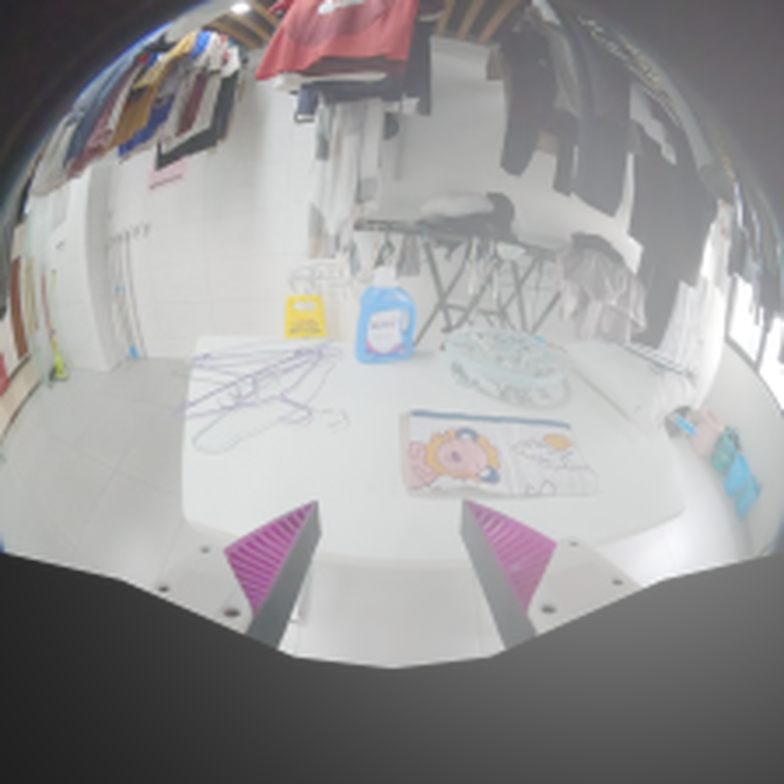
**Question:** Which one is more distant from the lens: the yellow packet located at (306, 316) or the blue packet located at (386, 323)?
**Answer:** the yellow packet

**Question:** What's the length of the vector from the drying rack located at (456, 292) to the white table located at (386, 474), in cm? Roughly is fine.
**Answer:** approximately 153cm

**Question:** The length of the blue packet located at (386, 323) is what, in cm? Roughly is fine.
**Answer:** approximately 22cm

